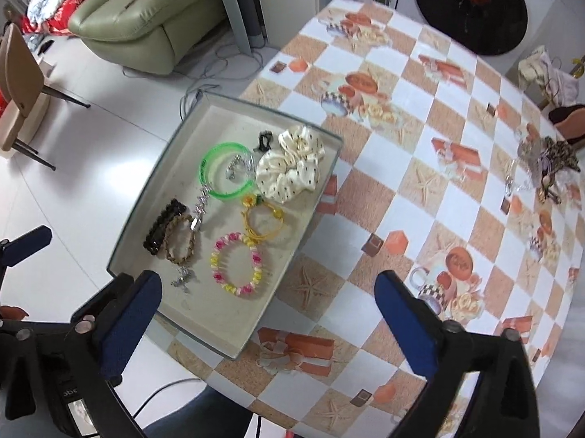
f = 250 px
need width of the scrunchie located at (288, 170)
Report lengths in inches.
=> 3.7 in
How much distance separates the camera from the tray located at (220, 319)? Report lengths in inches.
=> 11.1 in
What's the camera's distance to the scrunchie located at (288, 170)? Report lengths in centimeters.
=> 30.2 cm
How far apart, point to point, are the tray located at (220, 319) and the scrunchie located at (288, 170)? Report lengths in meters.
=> 0.202 m
